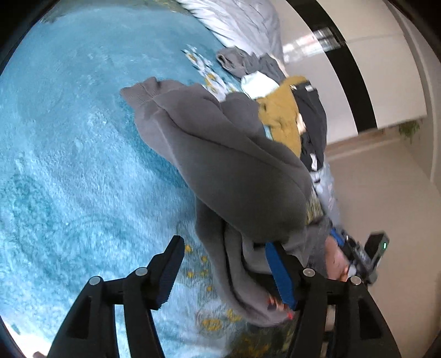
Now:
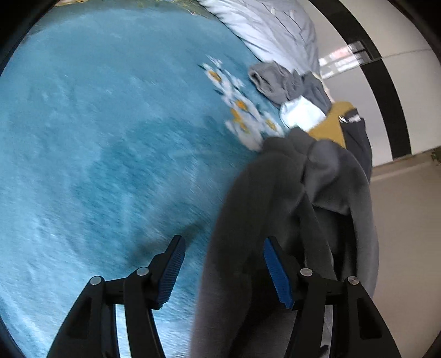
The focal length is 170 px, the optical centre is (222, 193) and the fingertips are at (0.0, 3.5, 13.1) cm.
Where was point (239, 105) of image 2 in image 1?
[209, 77]
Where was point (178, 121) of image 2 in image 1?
[174, 80]
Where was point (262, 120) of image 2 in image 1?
[227, 87]
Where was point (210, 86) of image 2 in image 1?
[190, 64]
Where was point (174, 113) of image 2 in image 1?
[171, 76]
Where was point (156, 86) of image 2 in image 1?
[158, 60]
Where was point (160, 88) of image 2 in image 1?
[160, 62]
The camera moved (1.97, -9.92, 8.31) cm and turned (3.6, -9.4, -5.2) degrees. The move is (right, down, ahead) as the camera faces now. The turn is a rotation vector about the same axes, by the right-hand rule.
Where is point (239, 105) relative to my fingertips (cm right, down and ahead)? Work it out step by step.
Match in image 1: (209, 77)
Lens distortion: too large to triangulate
Estimated depth: about 24.2 cm
Right of the camera: about 2.6 cm
Down from the camera: about -13.9 cm
From the fingertips = (right, down, depth) - fingertips = (2.6, -13.9, 24.2) - (0.0, 3.5, 13.1) = (2.6, -17.4, 11.1) cm
Between the fingers? no
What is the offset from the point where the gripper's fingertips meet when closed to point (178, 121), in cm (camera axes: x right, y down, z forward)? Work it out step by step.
Match in image 1: (174, 80)
Lens distortion: too large to triangulate
Estimated depth: about 15.9 cm
Right of the camera: about -4.5 cm
Down from the camera: about -7.5 cm
From the fingertips = (right, down, depth) - fingertips = (-4.5, -7.5, 15.9) - (0.0, 3.5, 13.1) = (-4.5, -11.0, 2.8) cm
Between the fingers? no
